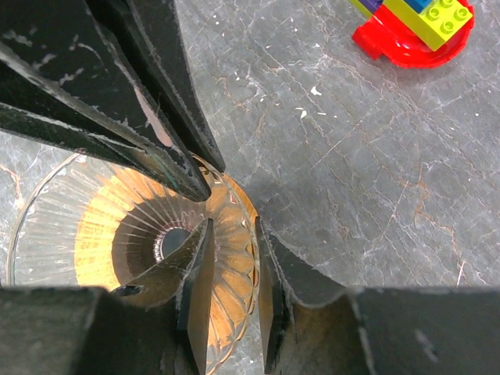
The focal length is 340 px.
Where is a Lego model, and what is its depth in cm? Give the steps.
Pixel: (416, 30)
Edge pixels: (354, 33), (469, 33)
Size in pixels = 469 - 354 = 115 px
Real size ≈ 9.8 cm
Depth = focal length · real size / size in pixels = 340 · 9.8 / 115 = 29.0 cm
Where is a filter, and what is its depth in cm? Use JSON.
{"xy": [105, 222], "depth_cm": 17.8}
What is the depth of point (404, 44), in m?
0.301
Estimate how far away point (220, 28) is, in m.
0.333
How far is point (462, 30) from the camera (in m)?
0.295
